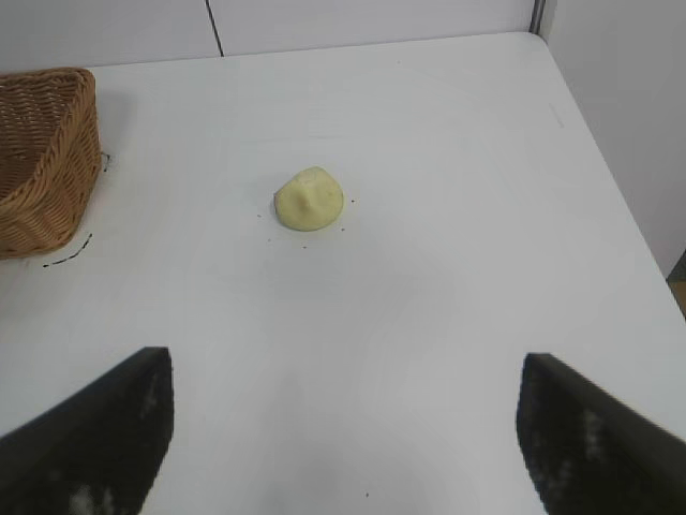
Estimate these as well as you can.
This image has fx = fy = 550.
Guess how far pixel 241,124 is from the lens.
About 609mm.

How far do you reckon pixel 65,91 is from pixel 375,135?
About 307mm.

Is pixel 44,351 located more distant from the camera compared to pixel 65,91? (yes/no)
No.

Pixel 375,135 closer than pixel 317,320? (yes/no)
No.

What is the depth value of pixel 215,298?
About 443mm.

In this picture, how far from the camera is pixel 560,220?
About 482mm.

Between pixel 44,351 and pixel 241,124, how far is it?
About 308mm.

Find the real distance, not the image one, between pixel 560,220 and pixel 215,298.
About 301mm.

